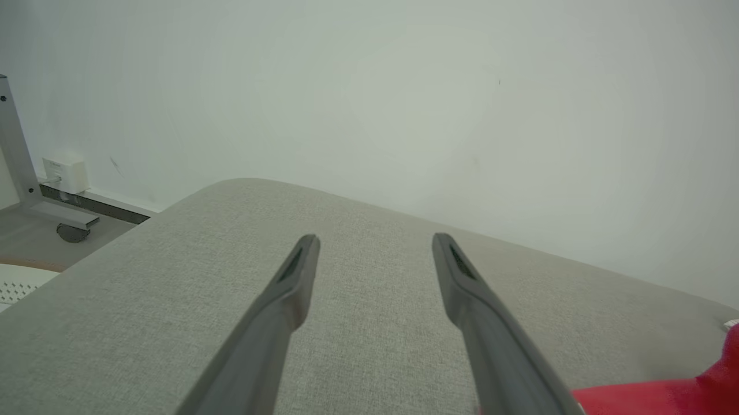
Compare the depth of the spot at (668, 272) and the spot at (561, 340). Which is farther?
spot at (668, 272)
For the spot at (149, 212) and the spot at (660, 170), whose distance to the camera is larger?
spot at (149, 212)
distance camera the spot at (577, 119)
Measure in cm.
58.0
